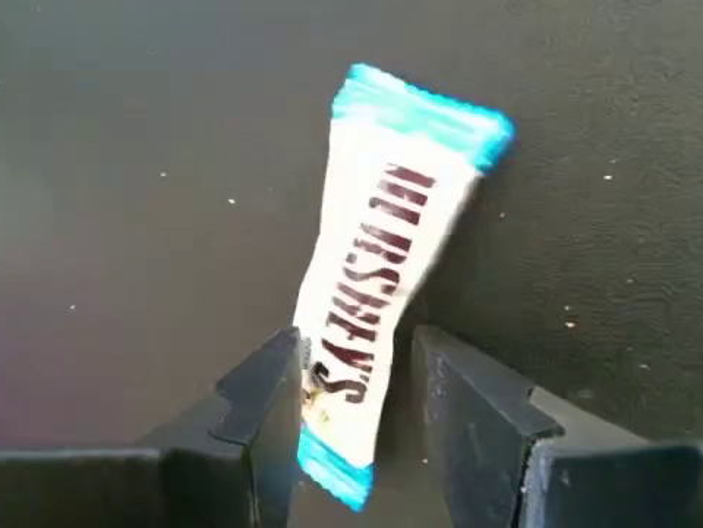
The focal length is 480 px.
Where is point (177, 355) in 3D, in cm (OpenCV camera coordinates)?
(-5.3, 2.8, 14.1)

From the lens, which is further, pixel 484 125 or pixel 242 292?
pixel 242 292

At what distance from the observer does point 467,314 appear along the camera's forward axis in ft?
0.344

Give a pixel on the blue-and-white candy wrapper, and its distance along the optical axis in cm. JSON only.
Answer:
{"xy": [387, 279], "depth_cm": 9.9}

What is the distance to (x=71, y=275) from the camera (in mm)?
154

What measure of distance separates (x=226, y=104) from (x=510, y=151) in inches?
2.77

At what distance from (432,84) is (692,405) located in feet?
0.260

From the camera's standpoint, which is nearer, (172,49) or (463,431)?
(463,431)

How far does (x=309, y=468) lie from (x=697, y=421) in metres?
0.080

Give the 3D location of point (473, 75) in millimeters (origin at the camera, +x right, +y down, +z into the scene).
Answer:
(24, -38, 96)

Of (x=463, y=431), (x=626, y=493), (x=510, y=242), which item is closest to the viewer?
(x=626, y=493)

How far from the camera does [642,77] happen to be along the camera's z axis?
0.282 ft

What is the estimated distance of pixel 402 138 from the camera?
93mm

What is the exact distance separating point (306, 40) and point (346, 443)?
9.3cm

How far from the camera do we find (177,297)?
137 millimetres

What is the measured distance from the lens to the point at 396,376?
0.112 meters

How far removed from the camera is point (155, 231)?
0.136 metres

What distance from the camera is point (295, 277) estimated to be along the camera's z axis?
0.394ft
